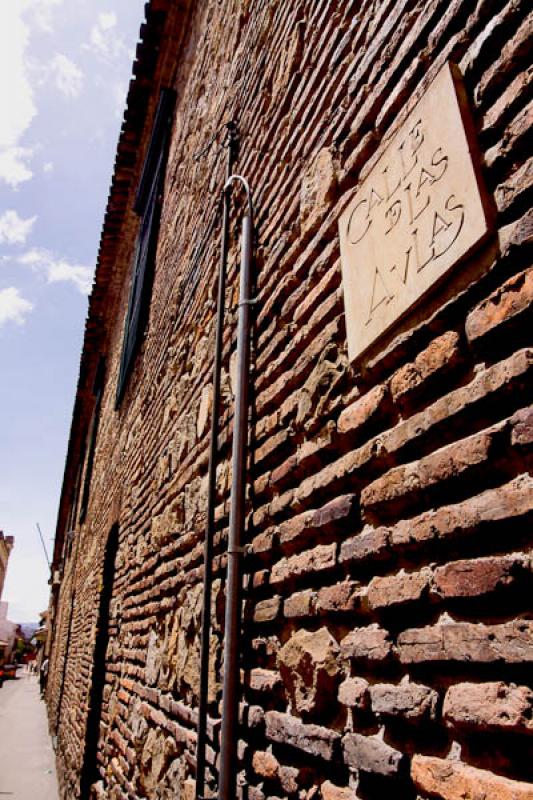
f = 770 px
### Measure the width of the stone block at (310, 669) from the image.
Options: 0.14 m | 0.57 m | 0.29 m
0.14 m

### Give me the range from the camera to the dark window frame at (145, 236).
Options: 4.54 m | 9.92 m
4.54 m

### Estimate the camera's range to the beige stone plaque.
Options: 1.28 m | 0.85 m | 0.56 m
1.28 m

